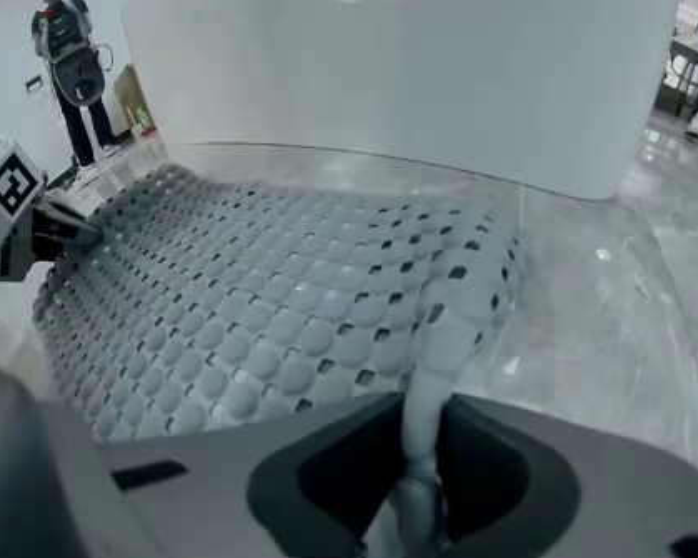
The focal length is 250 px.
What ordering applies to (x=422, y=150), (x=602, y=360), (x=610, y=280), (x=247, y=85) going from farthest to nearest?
(x=247, y=85), (x=422, y=150), (x=610, y=280), (x=602, y=360)

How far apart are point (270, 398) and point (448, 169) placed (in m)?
0.318

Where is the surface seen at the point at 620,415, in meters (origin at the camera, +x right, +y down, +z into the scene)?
(0.150, 0.087, 0.082)

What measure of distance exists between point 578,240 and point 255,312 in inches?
11.01

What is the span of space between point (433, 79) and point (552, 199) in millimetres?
203

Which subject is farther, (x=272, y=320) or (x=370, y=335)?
(x=272, y=320)

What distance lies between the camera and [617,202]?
0.630 feet

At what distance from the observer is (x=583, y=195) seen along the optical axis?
20.6 cm

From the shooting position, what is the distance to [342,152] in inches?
15.56

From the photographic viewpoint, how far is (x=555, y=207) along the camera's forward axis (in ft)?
0.683

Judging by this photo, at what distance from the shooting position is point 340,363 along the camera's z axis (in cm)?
13.9

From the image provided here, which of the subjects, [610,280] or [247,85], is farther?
[247,85]

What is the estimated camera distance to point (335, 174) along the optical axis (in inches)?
13.52

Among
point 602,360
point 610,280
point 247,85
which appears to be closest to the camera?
point 602,360

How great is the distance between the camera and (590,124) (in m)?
0.156

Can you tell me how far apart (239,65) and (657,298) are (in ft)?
2.311

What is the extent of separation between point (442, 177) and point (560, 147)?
14.9 centimetres

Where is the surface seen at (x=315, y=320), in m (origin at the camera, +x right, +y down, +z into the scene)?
(-0.020, 0.025, 0.154)

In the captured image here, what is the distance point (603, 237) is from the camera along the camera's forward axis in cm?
16.5

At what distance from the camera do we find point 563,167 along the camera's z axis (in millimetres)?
203

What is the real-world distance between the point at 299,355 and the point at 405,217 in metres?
0.127

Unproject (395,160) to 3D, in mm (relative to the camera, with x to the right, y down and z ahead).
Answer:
(61, -173, 341)

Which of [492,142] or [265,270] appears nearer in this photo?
[265,270]
